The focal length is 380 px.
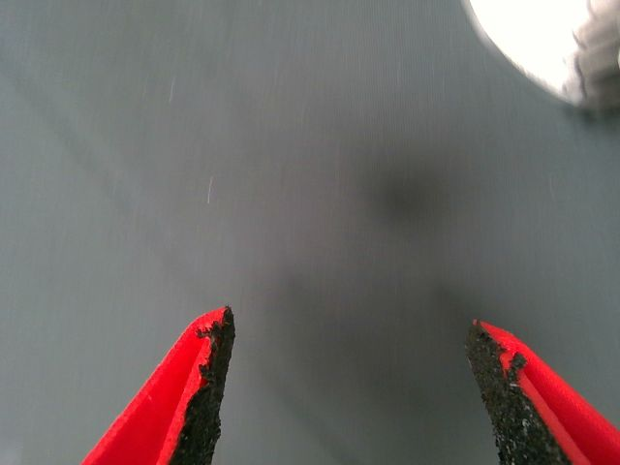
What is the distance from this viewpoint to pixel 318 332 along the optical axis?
0.492 feet

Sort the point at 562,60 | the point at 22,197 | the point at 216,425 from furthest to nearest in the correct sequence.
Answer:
the point at 22,197
the point at 562,60
the point at 216,425

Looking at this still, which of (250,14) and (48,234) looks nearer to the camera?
(250,14)

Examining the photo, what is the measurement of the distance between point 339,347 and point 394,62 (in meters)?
0.108

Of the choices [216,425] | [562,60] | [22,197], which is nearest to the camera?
[216,425]

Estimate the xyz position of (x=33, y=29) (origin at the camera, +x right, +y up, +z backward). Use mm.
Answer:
(-101, 74, -134)

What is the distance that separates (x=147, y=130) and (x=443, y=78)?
107 mm

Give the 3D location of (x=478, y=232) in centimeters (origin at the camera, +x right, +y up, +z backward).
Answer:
(6.0, 0.1, -13.8)

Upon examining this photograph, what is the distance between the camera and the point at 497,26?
0.405 feet

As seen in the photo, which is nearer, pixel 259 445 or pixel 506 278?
pixel 506 278

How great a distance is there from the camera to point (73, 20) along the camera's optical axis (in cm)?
13.2

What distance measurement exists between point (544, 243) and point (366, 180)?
0.070 metres

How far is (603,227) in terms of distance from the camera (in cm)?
13.5

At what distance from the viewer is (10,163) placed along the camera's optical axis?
14.4 cm

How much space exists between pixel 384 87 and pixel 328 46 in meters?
0.023

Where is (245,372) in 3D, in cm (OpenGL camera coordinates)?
(-2.9, -5.6, -15.6)

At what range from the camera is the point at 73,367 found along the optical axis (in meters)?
0.160

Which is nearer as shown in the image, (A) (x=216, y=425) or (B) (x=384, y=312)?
(A) (x=216, y=425)

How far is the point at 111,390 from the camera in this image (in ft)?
0.528

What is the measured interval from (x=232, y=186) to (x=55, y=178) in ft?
0.229

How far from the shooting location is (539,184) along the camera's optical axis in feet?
0.439

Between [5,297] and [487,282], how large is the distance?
19.6 cm

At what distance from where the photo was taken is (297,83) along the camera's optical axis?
13.2 cm
